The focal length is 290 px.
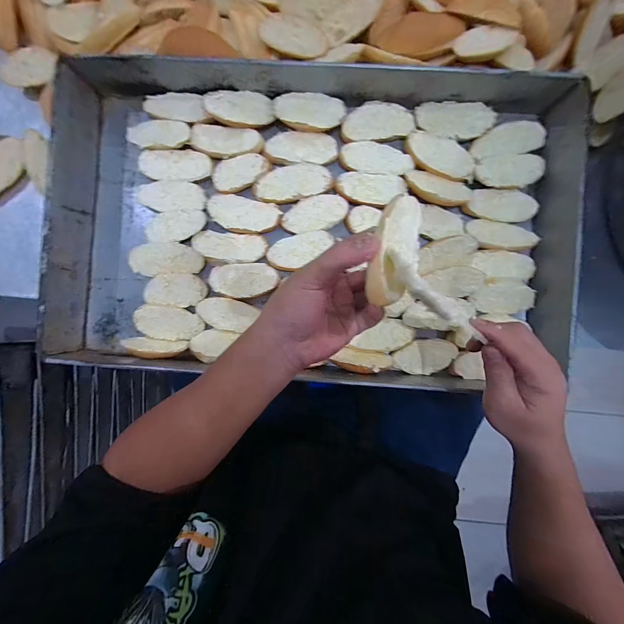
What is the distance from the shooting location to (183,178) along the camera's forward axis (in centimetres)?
38.4

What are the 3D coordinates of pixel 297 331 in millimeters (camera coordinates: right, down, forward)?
(-11, 15, 224)

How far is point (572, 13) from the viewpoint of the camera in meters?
0.35

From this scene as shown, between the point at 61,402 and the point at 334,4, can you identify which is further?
the point at 61,402

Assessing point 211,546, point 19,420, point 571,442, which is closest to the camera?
point 211,546

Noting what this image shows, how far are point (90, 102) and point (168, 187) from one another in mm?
150

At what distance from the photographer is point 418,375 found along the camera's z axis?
376 mm

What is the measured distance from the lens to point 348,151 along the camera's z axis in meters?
0.38

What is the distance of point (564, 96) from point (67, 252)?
632 mm

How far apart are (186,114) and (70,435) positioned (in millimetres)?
635

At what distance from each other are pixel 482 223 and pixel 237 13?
15.68 inches

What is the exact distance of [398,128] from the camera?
375 millimetres

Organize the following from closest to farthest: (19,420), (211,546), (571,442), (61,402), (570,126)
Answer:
(211,546)
(570,126)
(19,420)
(61,402)
(571,442)

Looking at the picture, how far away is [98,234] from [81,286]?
76 mm

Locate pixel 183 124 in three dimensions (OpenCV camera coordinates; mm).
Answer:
(-167, -245, 378)

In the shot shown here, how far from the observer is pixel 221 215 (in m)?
0.38

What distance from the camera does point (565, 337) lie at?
0.33 m

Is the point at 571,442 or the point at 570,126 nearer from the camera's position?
the point at 570,126

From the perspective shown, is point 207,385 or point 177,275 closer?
point 207,385

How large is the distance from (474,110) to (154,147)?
1.365 ft

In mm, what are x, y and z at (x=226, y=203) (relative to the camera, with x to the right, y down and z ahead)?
(-113, -143, 384)

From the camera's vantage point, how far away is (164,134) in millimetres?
379

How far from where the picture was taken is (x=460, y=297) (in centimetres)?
37.2
